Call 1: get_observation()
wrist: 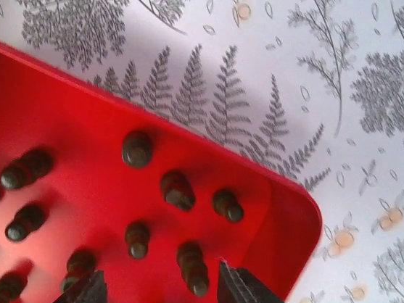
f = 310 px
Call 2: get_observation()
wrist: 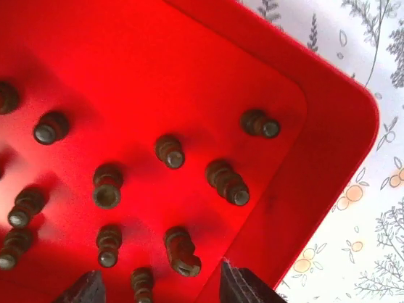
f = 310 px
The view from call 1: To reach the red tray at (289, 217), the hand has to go right.
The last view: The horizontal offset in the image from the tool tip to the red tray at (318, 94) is 3.0 inches right.
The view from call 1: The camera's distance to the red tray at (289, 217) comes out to 6.4 inches.
